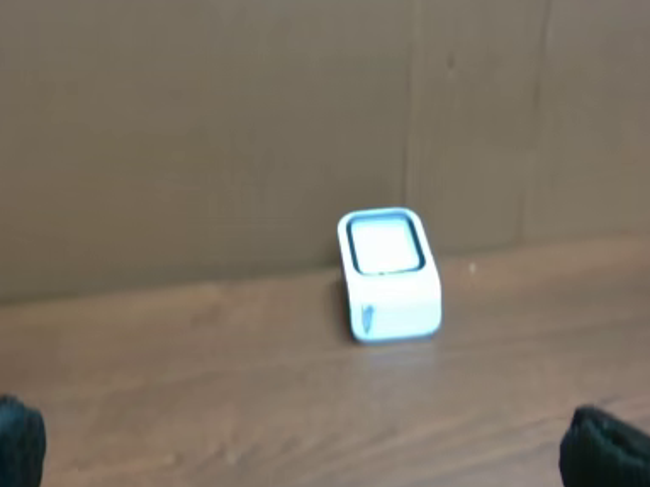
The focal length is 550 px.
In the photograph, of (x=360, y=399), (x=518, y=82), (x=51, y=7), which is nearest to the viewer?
(x=360, y=399)

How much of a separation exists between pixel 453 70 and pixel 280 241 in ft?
0.906

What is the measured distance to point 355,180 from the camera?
2.103ft

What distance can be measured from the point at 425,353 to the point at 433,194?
0.206 m

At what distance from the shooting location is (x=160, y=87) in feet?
1.878

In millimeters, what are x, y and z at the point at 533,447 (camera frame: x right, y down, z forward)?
(162, 159, 437)

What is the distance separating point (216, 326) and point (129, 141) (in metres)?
0.225

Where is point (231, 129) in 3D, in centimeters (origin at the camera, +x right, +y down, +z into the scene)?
(-10.3, -12.5, 60.0)

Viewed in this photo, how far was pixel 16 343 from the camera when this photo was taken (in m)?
0.588

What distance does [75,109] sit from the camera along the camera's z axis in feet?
1.886

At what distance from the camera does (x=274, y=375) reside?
52.3 cm

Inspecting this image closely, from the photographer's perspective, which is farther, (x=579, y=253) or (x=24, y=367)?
(x=579, y=253)

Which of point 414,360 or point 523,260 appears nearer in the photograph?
point 414,360

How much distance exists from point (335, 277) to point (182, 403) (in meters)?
0.244

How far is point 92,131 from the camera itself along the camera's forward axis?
1.927 ft

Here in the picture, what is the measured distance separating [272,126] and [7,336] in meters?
0.377

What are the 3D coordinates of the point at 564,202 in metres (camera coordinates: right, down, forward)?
(0.290, -0.050, 0.682)

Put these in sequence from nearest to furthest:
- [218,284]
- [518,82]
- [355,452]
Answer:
[355,452] → [518,82] → [218,284]

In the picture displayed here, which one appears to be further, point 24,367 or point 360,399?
point 24,367

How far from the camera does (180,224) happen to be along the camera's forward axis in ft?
2.132

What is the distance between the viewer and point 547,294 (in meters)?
0.611

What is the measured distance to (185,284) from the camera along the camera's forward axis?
672 mm

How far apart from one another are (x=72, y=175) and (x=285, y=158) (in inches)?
9.55
